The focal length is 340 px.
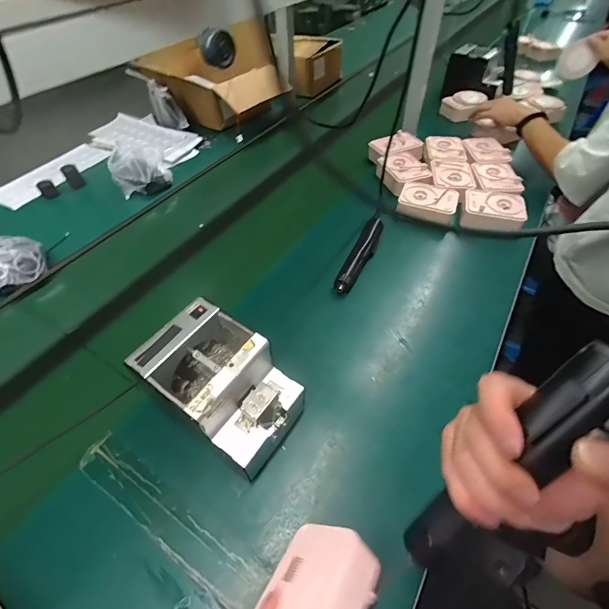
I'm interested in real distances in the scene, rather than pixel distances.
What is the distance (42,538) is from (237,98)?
3.606 feet

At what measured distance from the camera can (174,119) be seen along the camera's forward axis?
1.065m

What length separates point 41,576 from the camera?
1.359 feet

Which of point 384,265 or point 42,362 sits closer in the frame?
point 42,362

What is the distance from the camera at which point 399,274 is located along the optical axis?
71.1cm

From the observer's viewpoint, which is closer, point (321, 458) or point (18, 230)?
point (321, 458)

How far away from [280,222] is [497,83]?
3.021 feet

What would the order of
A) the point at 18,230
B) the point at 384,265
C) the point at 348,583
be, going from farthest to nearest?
the point at 18,230 → the point at 384,265 → the point at 348,583

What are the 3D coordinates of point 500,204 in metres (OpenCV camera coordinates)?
(0.439, -0.224, 0.763)

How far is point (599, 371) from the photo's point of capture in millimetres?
178

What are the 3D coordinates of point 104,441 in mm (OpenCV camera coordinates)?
(-288, 198, 490)

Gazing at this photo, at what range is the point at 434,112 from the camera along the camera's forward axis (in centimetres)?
119.4

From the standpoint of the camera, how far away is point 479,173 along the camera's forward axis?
0.837 meters

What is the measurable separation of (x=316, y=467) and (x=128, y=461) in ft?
0.854

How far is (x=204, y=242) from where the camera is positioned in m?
0.820

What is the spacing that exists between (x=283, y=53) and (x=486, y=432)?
4.067 feet

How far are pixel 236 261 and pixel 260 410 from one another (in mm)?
492

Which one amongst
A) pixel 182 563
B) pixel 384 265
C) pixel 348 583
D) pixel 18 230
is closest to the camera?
pixel 348 583

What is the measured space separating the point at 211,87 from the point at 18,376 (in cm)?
92.1

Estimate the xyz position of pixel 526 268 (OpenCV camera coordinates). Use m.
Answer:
(0.433, -0.071, 0.663)

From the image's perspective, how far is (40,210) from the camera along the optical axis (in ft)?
2.830

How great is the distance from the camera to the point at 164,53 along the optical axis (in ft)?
3.347
